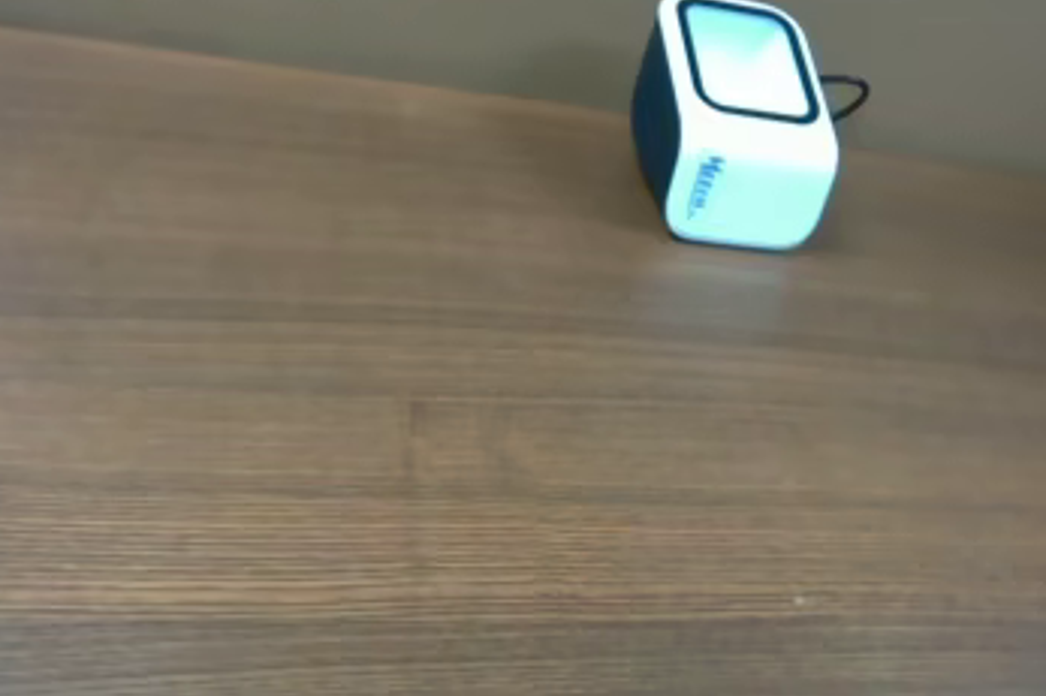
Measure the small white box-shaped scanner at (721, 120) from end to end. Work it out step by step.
Physical size ≈ 10.9 cm
Endpoints: (635, 106), (837, 139)
Apparent size = sqrt((837 - 635)^2 + (139 - 106)^2) = 205 px
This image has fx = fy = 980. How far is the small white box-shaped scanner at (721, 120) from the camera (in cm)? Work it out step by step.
Depth = focal length * physical size / apparent size = 980 * 10.9 / 205 = 52.1 cm
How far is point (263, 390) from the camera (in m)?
0.360
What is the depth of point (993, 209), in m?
0.631
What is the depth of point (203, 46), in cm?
55.1
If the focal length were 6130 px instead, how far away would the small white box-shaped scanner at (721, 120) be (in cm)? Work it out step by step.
Depth = focal length * physical size / apparent size = 6130 * 10.9 / 205 = 325.9 cm
